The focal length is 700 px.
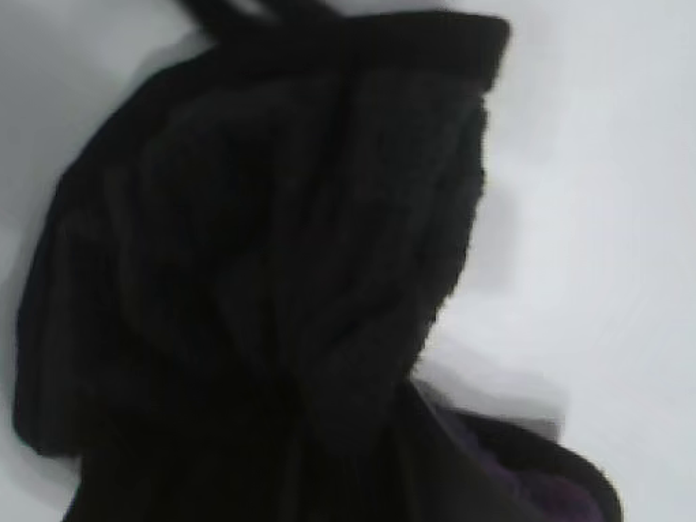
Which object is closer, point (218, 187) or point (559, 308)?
point (218, 187)

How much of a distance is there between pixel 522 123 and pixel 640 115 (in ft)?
0.084

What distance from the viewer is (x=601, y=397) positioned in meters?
0.164

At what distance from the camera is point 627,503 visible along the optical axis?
0.578 feet

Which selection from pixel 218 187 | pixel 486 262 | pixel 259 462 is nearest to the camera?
pixel 259 462

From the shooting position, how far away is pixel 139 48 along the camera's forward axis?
0.412 feet

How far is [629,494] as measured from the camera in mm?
175

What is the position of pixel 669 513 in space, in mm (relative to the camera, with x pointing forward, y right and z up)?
(178, 80, -62)

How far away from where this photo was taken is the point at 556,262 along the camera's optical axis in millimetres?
151

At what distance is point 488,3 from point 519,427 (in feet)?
0.306

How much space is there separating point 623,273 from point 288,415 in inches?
3.53

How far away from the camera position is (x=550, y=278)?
152mm

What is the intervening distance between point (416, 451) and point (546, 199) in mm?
74

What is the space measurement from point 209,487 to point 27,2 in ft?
0.294

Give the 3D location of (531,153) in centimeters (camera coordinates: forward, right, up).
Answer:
(14.3, 3.7, 2.2)

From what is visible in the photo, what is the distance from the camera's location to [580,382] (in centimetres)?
16.2

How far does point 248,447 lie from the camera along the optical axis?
0.092m

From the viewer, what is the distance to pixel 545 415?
0.537 ft

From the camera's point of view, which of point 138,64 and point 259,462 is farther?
point 138,64

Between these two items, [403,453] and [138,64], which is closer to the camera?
[403,453]

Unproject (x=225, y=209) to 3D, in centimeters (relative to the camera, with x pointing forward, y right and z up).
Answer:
(12.3, -2.2, 0.9)

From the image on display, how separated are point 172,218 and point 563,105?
0.080 meters

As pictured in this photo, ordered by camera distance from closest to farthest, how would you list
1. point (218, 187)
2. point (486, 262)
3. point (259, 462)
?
point (259, 462) → point (218, 187) → point (486, 262)
